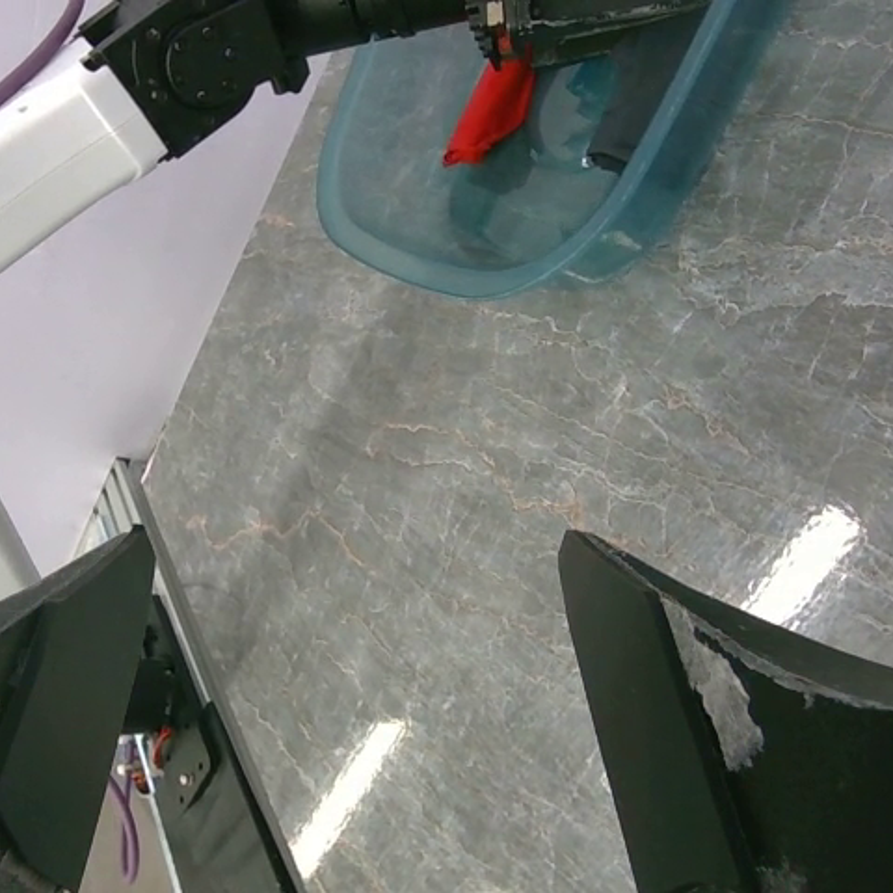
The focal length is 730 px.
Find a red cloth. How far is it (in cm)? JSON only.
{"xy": [499, 106], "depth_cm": 42.4}
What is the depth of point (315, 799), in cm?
47.6
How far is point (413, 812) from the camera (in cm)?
40.9
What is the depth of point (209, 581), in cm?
63.7
